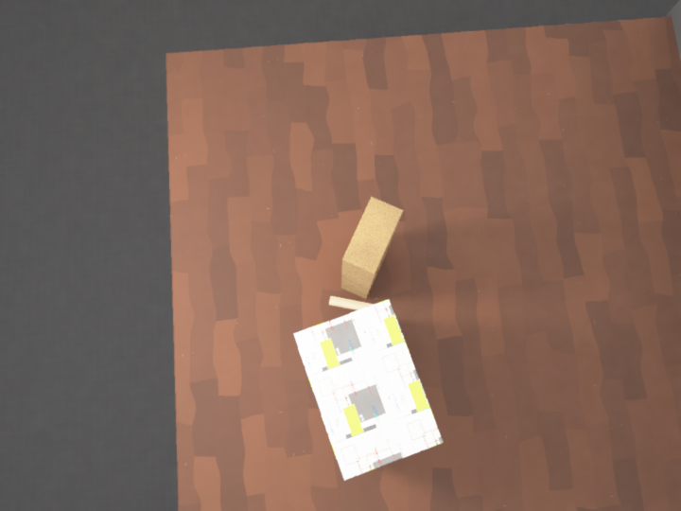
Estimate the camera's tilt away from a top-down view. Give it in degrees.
11°
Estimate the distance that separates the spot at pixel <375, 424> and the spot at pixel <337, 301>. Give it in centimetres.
29 cm
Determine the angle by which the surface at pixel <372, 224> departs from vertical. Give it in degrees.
90°
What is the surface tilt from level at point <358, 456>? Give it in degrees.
0°
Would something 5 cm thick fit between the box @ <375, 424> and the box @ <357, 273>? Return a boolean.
false
